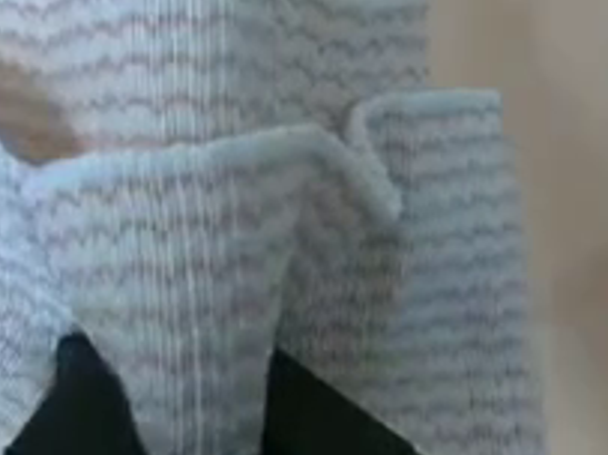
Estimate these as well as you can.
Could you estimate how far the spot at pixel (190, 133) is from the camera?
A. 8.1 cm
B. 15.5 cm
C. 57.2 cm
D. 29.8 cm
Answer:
A
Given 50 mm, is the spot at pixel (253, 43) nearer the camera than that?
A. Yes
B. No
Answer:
B
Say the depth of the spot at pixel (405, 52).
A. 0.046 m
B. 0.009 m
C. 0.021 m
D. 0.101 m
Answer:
D
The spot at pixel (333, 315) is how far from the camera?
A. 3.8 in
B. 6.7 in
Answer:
A
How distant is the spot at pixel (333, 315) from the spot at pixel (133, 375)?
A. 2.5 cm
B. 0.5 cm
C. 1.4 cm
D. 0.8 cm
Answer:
A
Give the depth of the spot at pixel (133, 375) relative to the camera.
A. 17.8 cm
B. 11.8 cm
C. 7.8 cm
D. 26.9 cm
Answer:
C
